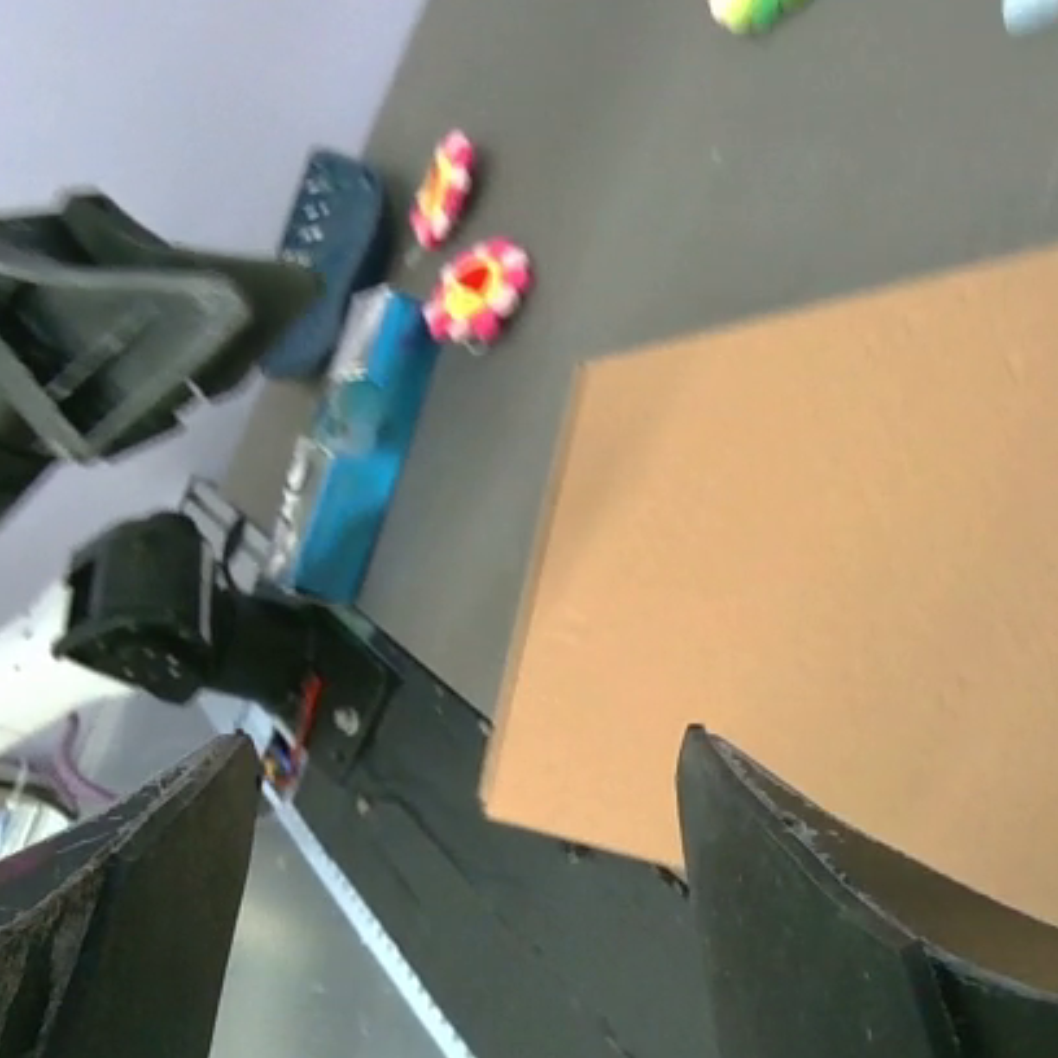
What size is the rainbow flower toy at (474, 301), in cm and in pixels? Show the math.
Real size ≈ 6.6 cm
Edge pixels: (455, 340), (505, 240)
Size in the image = √((505 - 455)² + (340 - 240)²) = 112 px
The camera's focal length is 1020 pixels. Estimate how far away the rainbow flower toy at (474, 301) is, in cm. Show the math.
Distance from the camera = focal length × real size / size in the image = 1020 × 6.6 / 112 = 60.1 cm
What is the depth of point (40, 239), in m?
0.395
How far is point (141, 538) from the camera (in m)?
0.541
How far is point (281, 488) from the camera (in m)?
0.734
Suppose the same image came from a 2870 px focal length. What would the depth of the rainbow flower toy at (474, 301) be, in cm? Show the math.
Distance from the camera = focal length × real size / size in the image = 2870 × 6.6 / 112 = 169.1 cm
